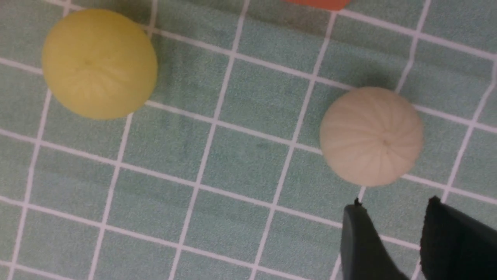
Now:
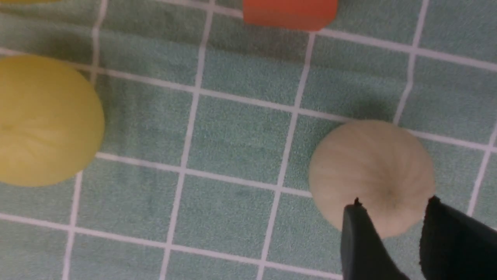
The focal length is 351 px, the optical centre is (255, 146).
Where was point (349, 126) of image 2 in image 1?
[357, 90]
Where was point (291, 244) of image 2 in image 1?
[300, 191]
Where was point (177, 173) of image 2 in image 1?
[210, 124]
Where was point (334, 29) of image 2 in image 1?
[351, 12]
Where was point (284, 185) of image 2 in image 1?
[297, 141]
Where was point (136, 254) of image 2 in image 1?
[169, 189]
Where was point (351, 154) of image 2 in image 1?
[358, 110]
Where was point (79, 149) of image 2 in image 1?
[137, 90]
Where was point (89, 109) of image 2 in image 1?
[148, 59]
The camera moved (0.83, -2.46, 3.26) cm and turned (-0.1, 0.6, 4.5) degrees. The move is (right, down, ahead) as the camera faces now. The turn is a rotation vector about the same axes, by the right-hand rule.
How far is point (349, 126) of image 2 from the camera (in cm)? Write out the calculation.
Same point in image 1: (357, 90)
Lens distortion: small
Corrected for the turn = (357, 90) rotated by (0.1, -0.6, -4.5) degrees = (348, 82)
Disparity in y = 82 - 126 = -44 px
Pixels from centre = 82 - 146 = -64 px
Depth = (focal length × move down - pixels from centre × move ahead) / disparity = (351 × (-2.46) - (-64) × 3.26) / (-44) = (-863.46 - (-208.64)) / (-44) = -654.82 / (-44) = 14.9 cm
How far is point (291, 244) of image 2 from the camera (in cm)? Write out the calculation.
Same point in image 1: (300, 191)
Lens distortion: small
Corrected for the turn = (300, 191) rotated by (0.1, -0.6, -4.5) degrees = (300, 187)
Disparity in y = 187 - 244 = -57 px
Pixels from centre = 187 - 146 = 41 px
Depth = (focal length × move down - pixels from centre × move ahead) / disparity = (351 × (-2.46) - 41 × 3.26) / (-57) = (-863.46 - 133.66) / (-57) = -997.12 / (-57) = 17.5 cm
